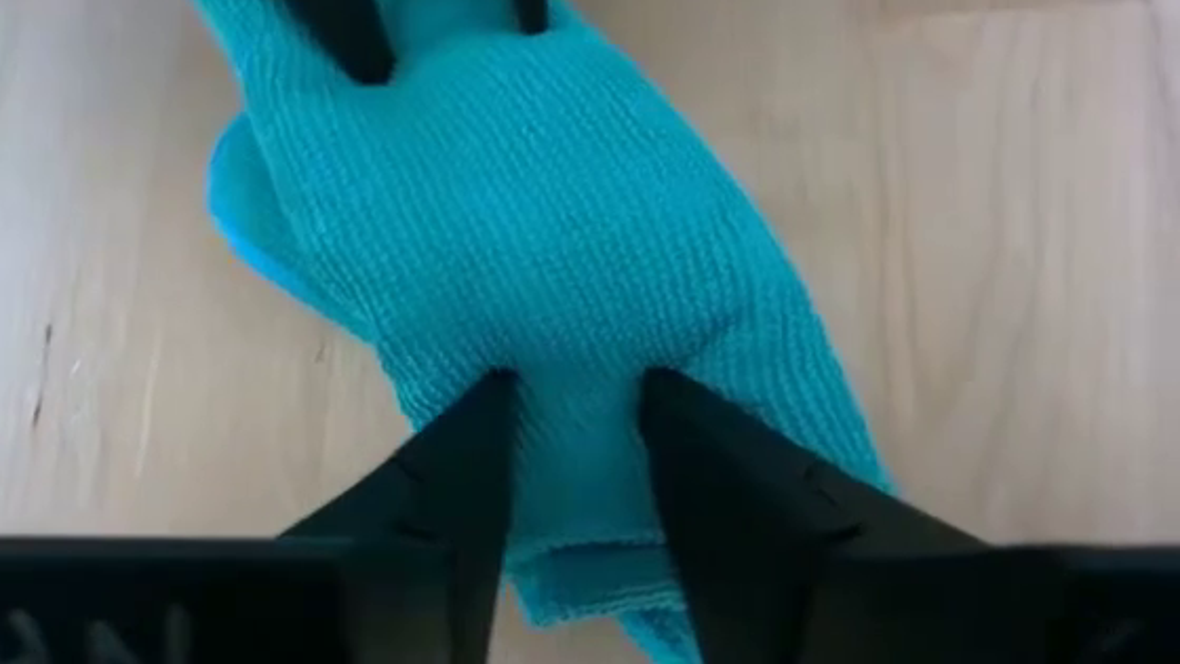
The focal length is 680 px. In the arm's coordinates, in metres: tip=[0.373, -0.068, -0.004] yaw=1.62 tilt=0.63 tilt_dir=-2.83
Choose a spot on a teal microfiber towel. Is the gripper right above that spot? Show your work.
Teal microfiber towel: pixel (489, 203)
Spot straight below the gripper: (574, 414)
Gap right in the image ≈ -0.011 m
Gap up in the image ≈ 0.030 m
Image right, in the arm's axes = (cos(yaw), sin(yaw)) = (cos(1.62), sin(1.62)) = (-0.049, 0.999)
Image up, in the arm's axes = (-sin(yaw), cos(yaw)) = (-0.999, -0.049)
Move = gap right · image right + gap up · image up = -0.011 · (-0.049, 0.999) + 0.030 · (-0.999, -0.049) = (-0.029, -0.012) m
Target = tip + move = (0.373, -0.068) + (-0.029, -0.012) = (0.344, -0.080) m
Distance to move = √((-0.029)² + (-0.012)²) = 0.031 m
Lined up (within 0.02 m)? 0.031 ≥ 0.02, so no
